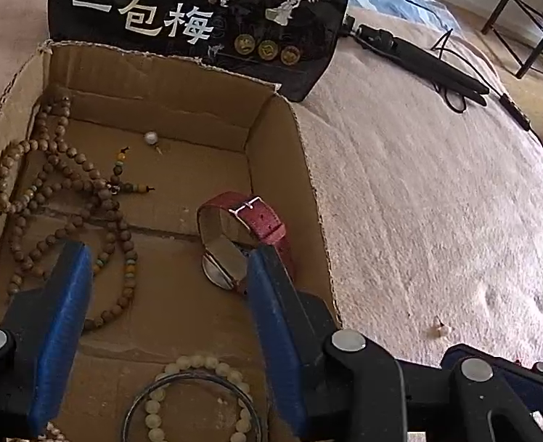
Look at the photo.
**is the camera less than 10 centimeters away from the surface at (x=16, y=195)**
No

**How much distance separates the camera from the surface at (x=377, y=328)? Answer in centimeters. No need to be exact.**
Roughly 30 centimeters

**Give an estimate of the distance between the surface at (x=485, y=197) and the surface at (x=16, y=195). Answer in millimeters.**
Roughly 440 millimeters

